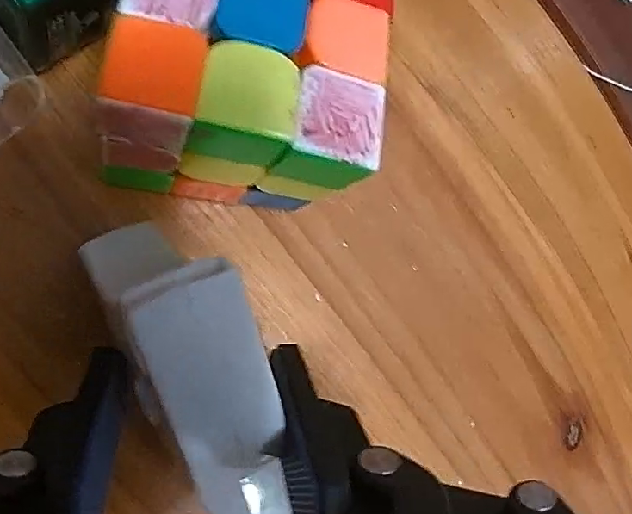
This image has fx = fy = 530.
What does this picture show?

A black gripper is positioned around a grey block-like object on a wooden surface, with a colourful puzzle cube nearby.

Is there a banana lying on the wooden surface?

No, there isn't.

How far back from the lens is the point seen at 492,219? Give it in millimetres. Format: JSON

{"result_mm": 177}

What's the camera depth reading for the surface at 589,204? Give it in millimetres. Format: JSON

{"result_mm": 200}

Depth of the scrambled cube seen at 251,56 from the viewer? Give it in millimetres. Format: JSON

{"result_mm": 89}

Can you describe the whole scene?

A wooden surface with visible grain and a dark knot fills most of the view. A puzzle cube with mixed colours sits near the top, and a grey block-like object lies below it between two black gripper jaws. Part of a clear object and something dark green appear at the upper left edge.

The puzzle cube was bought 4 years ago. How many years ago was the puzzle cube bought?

The puzzle cube was bought 4 years ago.

